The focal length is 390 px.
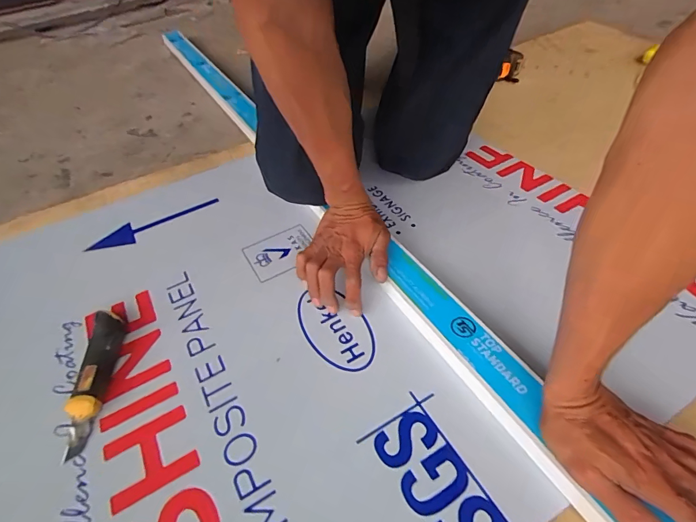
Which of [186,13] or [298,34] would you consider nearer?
[298,34]

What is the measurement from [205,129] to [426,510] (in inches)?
29.46

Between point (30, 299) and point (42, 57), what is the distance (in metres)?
1.091

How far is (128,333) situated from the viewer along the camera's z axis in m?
0.459

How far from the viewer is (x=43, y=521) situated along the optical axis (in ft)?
1.897

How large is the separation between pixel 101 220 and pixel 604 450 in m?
0.685

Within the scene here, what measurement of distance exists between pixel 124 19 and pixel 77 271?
48.62 inches

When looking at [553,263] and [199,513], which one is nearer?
[199,513]

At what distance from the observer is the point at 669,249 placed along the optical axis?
0.203m

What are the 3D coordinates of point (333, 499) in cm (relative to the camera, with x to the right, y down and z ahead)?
(-1.3, 20.2, 33.4)

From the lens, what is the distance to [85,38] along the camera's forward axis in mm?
1277

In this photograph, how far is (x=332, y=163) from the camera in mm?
414

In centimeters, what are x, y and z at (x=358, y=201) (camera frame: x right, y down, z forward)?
(1.1, -7.3, 48.7)

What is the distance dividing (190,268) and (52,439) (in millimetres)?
322

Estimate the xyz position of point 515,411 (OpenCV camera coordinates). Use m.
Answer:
(0.148, 0.133, 0.355)

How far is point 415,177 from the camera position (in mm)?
589

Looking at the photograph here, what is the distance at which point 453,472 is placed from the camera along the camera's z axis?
34.4 centimetres

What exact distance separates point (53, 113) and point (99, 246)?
0.619 m

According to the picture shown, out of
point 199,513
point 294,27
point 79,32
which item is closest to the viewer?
point 294,27

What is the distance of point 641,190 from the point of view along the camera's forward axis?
0.199 meters

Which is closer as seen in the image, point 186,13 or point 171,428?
point 171,428

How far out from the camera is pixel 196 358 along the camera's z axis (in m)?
0.434

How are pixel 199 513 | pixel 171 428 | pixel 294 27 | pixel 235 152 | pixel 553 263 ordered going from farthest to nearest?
pixel 235 152 > pixel 553 263 > pixel 171 428 > pixel 199 513 > pixel 294 27
